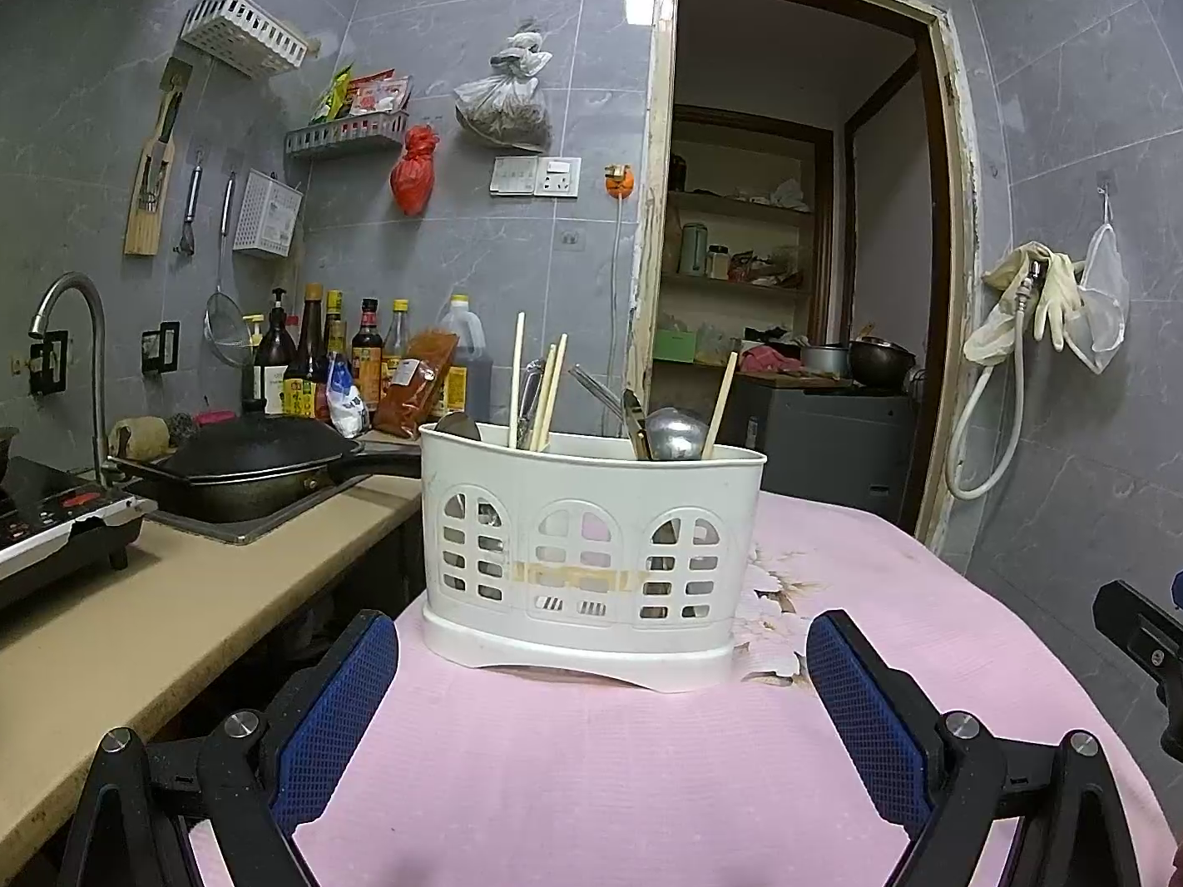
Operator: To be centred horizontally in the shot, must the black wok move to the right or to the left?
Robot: right
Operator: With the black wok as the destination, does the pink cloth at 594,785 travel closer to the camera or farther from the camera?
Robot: farther
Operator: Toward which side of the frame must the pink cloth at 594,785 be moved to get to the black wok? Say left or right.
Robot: left
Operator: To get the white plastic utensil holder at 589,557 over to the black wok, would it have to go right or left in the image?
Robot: left
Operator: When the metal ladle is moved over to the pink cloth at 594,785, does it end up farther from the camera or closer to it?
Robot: closer
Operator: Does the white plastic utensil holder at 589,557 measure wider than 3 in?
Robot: yes
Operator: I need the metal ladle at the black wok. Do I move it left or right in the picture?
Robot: left
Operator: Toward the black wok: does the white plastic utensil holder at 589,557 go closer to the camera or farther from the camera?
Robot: farther
